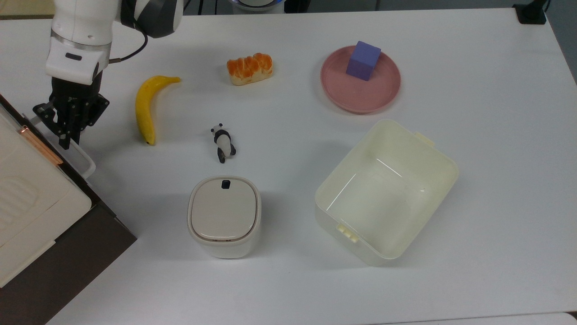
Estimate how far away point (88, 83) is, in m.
0.600
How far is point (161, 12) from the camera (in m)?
0.658
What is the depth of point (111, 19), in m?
0.607
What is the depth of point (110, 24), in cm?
61.3
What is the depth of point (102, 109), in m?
0.754
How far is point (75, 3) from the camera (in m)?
0.565
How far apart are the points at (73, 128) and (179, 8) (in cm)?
29.7
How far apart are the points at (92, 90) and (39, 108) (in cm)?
8.9
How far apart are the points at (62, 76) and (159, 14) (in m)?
0.182
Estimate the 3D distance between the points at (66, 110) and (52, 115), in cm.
2.3
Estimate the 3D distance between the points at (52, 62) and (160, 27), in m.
0.177
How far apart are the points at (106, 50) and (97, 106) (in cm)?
15.0
